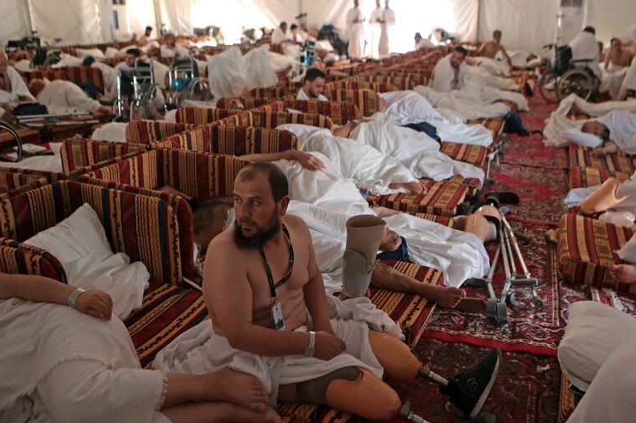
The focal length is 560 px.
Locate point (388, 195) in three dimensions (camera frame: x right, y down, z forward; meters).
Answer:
(0.45, -0.10, 3.55)

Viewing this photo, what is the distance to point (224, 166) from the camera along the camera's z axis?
286cm

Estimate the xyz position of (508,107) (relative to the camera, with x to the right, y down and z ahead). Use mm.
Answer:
(2274, -1238, 6579)

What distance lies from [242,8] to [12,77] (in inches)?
437

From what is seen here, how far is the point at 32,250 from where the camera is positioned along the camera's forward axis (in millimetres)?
1792

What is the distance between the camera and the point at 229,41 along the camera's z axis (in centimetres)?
1614

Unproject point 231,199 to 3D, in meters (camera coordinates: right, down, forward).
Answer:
(-0.42, -0.06, 2.71)

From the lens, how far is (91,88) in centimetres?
675

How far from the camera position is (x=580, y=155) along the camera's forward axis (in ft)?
16.2

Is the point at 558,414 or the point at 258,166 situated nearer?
the point at 258,166

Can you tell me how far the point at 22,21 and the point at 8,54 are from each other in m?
3.00

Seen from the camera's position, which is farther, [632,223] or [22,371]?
[632,223]

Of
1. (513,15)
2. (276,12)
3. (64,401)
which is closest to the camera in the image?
(64,401)

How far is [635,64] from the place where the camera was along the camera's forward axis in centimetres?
699

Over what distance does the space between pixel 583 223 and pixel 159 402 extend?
2658 millimetres

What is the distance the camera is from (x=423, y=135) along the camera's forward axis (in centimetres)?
447

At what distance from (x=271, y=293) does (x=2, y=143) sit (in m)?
3.85

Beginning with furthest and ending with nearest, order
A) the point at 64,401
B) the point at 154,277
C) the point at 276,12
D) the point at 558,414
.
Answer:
the point at 276,12
the point at 154,277
the point at 558,414
the point at 64,401

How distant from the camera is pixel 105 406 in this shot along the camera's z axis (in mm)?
1362

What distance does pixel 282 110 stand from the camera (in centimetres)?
430

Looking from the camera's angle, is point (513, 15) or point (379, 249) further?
point (513, 15)

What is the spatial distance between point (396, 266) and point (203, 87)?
17.5 feet

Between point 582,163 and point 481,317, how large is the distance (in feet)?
9.36
